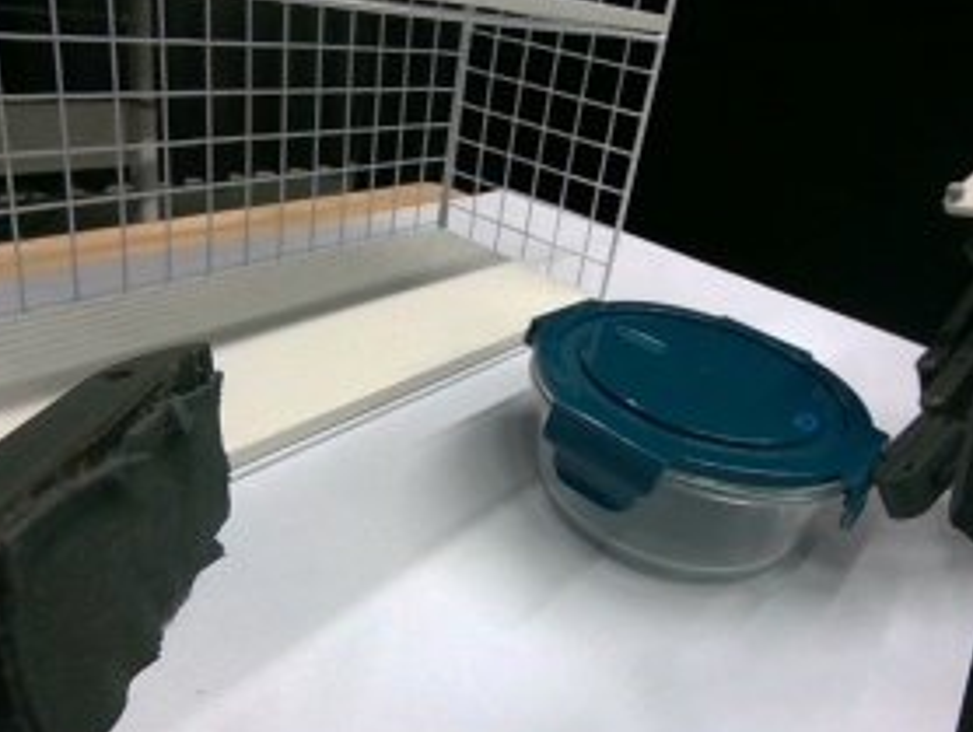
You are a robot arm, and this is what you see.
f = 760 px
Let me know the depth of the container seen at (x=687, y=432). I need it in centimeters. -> roughly 29.5 centimeters
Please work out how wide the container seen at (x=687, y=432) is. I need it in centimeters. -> roughly 13.2 centimeters
